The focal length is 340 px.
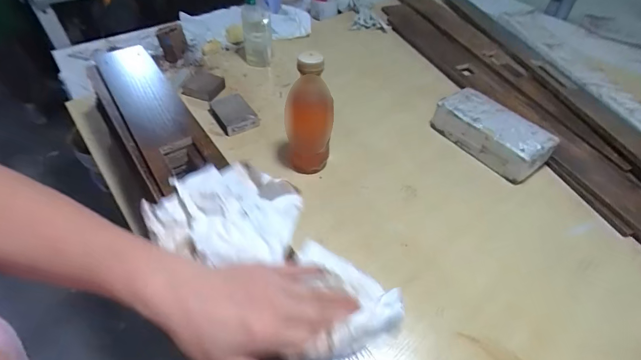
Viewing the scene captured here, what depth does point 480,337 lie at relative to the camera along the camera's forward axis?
1.427 ft

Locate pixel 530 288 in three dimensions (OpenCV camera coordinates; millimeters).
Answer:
(293, 152, 479)

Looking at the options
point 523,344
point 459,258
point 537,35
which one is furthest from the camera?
point 537,35

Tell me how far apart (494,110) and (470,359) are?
1.487 feet

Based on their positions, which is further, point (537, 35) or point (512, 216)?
point (537, 35)

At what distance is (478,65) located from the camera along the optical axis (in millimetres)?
822

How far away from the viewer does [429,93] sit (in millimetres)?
778

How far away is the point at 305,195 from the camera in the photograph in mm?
601

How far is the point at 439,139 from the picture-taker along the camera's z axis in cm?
67.9

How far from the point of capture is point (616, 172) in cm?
60.2

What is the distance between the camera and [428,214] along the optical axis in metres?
0.562

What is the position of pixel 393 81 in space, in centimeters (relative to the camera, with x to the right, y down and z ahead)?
(17.1, -23.0, 80.3)

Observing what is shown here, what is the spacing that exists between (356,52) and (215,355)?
871 mm

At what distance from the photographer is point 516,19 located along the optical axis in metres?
1.007

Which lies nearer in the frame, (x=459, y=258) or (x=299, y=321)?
(x=299, y=321)

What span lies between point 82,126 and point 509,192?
0.825 m

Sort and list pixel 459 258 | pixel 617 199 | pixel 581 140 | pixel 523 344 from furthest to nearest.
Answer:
pixel 581 140 > pixel 617 199 > pixel 459 258 > pixel 523 344

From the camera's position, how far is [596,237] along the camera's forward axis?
1.770ft

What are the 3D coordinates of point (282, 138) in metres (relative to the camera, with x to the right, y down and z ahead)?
(-0.073, -0.080, 0.664)

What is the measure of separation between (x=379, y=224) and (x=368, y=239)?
33mm

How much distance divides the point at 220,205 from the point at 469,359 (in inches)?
13.76

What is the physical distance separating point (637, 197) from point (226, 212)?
652 mm

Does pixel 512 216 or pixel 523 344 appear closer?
pixel 523 344
